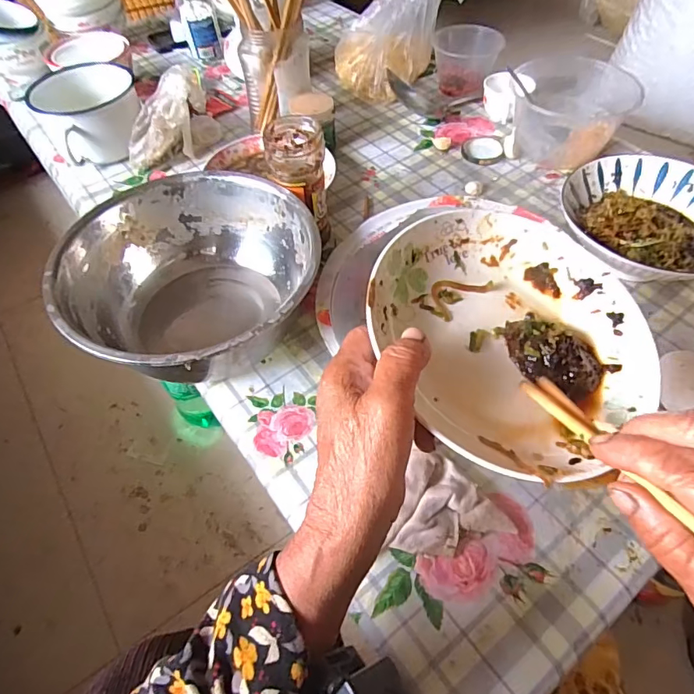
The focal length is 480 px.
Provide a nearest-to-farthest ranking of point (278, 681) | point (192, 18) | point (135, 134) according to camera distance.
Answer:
point (278, 681) → point (135, 134) → point (192, 18)

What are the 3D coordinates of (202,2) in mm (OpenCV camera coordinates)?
(-250, -595, 825)

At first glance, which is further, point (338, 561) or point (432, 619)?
point (432, 619)

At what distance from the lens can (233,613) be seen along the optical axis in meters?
0.232

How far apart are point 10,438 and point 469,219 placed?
944 mm

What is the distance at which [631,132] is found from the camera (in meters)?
1.442

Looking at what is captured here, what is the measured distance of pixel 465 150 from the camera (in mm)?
699

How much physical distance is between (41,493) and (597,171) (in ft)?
3.208

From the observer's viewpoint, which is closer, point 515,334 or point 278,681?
point 278,681

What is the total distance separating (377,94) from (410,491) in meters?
0.662

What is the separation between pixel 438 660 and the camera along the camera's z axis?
333 mm

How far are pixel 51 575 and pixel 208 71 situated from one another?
35.12 inches

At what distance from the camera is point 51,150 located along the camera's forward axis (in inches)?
28.82

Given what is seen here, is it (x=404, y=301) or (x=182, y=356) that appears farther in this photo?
(x=182, y=356)

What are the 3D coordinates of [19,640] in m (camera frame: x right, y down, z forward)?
(-0.486, 0.435, 0.708)

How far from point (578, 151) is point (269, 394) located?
0.539 metres

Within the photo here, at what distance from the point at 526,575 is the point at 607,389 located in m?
0.165

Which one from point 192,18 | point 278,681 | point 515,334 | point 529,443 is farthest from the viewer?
point 192,18

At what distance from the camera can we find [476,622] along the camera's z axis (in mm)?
345

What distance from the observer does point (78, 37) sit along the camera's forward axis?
0.833m

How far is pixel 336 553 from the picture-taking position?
220 millimetres

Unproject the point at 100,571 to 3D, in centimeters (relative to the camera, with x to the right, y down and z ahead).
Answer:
(-39.0, 35.4, 75.5)

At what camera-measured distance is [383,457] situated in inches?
8.62
